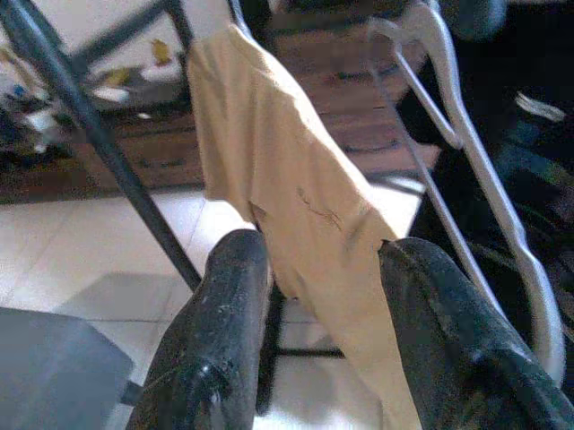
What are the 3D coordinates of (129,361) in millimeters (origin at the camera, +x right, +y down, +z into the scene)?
(-339, 311, 761)

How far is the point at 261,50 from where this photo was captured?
0.31m

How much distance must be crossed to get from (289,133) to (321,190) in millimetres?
60

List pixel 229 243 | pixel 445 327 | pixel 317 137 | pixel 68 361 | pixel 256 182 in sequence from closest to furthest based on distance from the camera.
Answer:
1. pixel 445 327
2. pixel 229 243
3. pixel 317 137
4. pixel 256 182
5. pixel 68 361

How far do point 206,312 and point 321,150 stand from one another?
9.34 inches

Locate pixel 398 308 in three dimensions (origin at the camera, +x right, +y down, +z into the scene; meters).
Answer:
(0.027, 0.023, 0.090)

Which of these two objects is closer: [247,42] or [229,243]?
[229,243]

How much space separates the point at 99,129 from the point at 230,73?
0.15 metres

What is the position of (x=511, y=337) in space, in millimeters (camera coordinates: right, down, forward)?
(37, 21, 60)

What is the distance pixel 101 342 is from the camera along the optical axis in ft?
2.25

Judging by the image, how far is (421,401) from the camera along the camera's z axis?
2.90 inches

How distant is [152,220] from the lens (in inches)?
18.68

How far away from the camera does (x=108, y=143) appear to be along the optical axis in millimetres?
389

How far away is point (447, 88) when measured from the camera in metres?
0.31

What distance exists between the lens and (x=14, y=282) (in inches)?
45.33

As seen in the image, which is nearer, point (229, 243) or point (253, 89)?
point (229, 243)

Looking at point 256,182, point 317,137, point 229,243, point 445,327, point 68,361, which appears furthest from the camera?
point 68,361

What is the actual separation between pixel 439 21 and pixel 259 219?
32.9 centimetres

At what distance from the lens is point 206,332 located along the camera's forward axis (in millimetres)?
61

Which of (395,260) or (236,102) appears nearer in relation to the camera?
(395,260)

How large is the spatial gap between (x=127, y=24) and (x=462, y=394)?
463 mm

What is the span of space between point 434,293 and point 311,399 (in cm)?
81.1

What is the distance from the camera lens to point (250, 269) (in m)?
0.07
